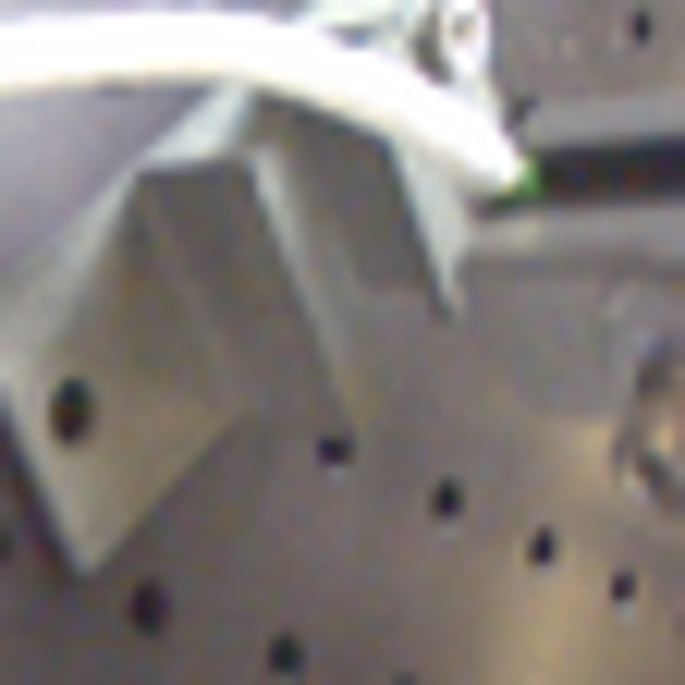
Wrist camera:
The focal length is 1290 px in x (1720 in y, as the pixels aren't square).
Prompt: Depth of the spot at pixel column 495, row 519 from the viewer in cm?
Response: The spot at pixel column 495, row 519 has a depth from the camera of 21.3 centimetres.

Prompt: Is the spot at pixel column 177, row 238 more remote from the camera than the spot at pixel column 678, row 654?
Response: No.

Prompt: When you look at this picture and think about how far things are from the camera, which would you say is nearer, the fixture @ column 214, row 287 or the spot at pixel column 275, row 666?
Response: Of the fixture @ column 214, row 287 and the spot at pixel column 275, row 666, the camera is closer to the fixture @ column 214, row 287.

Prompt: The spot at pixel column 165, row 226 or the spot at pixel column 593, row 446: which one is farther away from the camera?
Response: From the camera's viewpoint, the farther of the spot at pixel column 165, row 226 and the spot at pixel column 593, row 446 is the spot at pixel column 593, row 446.

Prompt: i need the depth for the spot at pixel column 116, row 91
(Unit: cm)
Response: In camera coordinates, the spot at pixel column 116, row 91 has a depth of 16.4 centimetres.

